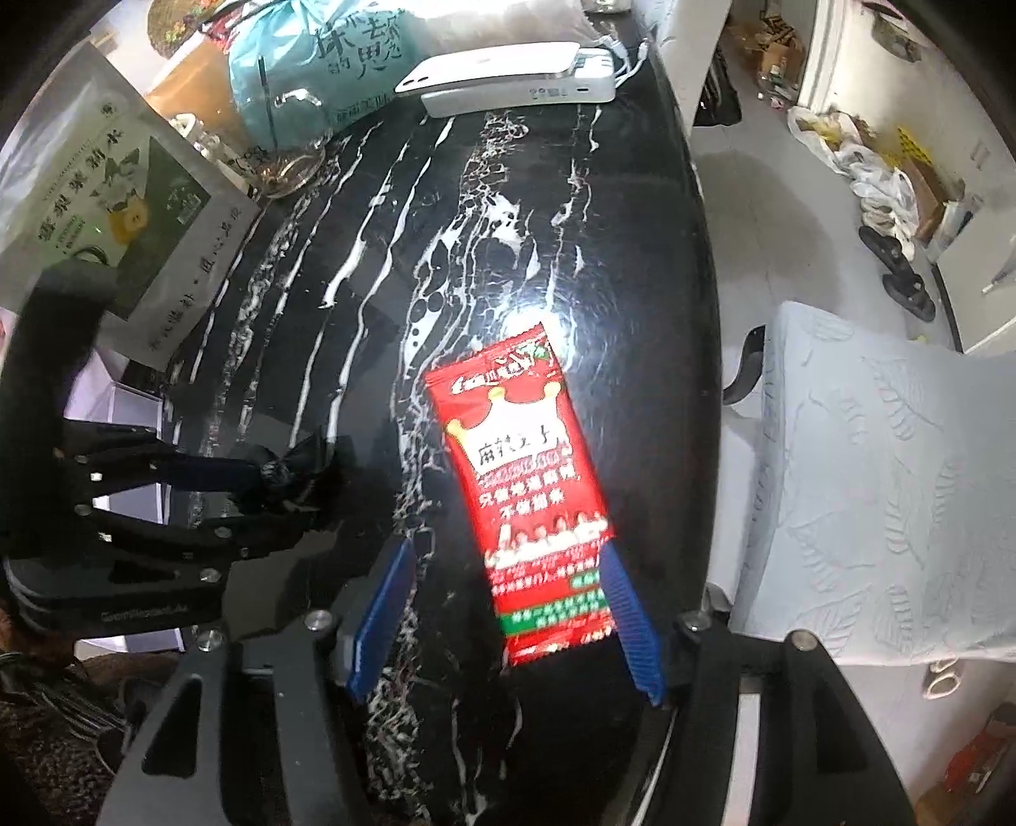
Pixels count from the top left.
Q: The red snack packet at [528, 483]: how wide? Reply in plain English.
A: Around 5.4 cm, I'd say.
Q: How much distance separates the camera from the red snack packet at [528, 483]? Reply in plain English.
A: About 15.9 cm from the camera.
